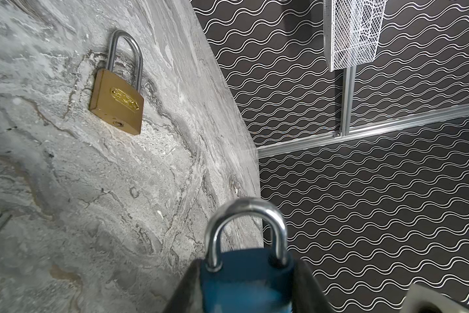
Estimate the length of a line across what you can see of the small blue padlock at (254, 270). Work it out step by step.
Real size ≈ 3.5 cm
Opposite edges: (201, 270), (292, 270)
Size in pixels = 292 - 201 = 91 px
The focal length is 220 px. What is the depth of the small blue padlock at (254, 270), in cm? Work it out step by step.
Depth = focal length * real size / size in pixels = 220 * 3.5 / 91 = 8.5 cm
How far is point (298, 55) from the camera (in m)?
0.695
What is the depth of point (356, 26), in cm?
55.2
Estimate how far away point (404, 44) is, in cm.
67.9
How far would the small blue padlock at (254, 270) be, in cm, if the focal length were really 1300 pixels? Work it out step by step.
Depth = focal length * real size / size in pixels = 1300 * 3.5 / 91 = 50.0 cm
